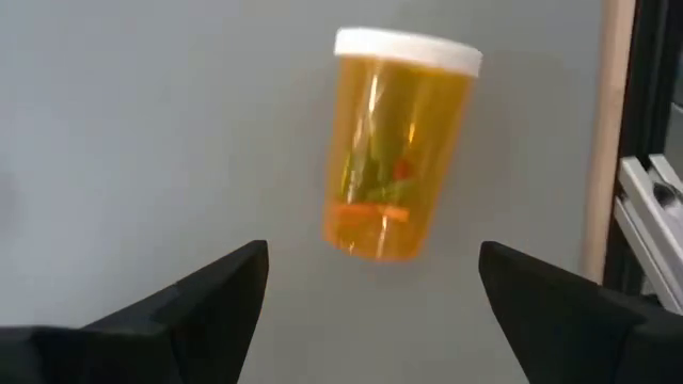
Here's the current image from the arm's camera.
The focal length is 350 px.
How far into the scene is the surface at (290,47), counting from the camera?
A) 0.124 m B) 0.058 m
A
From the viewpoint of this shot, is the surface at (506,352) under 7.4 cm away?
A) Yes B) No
B
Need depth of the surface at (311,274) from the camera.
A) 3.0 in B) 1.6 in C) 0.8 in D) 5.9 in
D
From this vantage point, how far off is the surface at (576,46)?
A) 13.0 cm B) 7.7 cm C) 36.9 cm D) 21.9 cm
A
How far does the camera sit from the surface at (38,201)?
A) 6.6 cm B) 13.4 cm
B
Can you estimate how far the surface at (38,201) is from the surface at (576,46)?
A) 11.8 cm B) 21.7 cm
B
